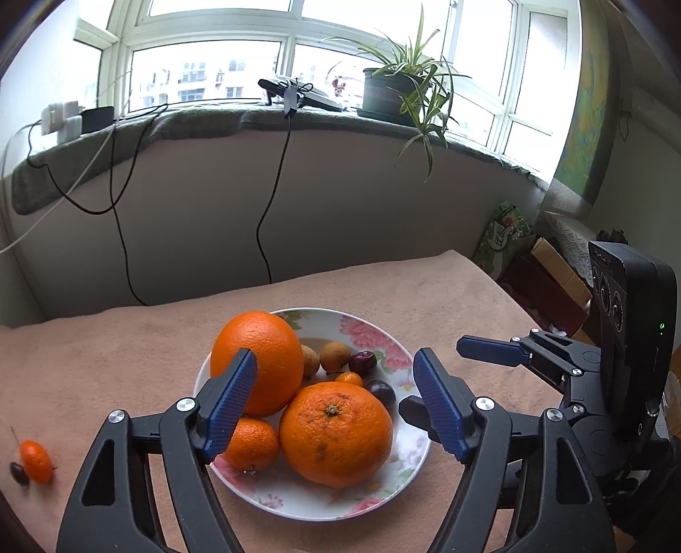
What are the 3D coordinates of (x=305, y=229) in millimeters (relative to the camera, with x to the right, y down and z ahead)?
(-51, -92, 437)

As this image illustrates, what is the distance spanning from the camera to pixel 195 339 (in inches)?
8.86

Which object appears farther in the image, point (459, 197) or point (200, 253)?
point (459, 197)

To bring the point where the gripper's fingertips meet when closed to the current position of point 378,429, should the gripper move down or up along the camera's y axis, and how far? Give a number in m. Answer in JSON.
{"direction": "down", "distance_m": 0.051}

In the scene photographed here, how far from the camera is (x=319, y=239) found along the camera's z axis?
46.4 centimetres

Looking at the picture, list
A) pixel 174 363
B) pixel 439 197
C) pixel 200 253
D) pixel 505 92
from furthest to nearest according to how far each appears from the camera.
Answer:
pixel 505 92 > pixel 439 197 > pixel 200 253 > pixel 174 363

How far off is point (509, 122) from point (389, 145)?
1.789 metres

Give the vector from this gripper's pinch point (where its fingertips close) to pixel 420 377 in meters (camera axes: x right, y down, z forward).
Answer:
(0.037, 0.006, -0.028)

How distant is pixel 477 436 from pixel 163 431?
95mm

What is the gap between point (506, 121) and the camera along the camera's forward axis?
1354 millimetres

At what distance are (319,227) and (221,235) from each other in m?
0.168

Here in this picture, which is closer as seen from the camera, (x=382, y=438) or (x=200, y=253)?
(x=382, y=438)

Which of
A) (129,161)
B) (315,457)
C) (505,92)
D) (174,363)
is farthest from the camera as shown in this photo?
(505,92)

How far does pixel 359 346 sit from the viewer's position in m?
0.229

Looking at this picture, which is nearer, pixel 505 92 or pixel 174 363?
pixel 174 363

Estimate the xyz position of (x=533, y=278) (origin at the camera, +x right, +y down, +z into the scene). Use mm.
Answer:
(606, -14, 635)

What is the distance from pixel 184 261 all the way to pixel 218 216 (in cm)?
9.2

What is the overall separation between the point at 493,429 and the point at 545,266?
788mm

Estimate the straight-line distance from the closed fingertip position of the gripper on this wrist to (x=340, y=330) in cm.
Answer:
10.5

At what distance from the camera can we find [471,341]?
180 millimetres

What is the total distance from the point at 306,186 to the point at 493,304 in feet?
1.124

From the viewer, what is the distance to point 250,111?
29.0 centimetres

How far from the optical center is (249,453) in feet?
0.389

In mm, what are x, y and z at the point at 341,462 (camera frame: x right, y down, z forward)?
(3, 97, 118)

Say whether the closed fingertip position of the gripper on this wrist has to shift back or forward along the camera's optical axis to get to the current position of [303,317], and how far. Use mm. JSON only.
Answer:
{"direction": "forward", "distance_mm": 104}

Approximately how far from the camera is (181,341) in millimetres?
219

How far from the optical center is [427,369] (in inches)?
3.83
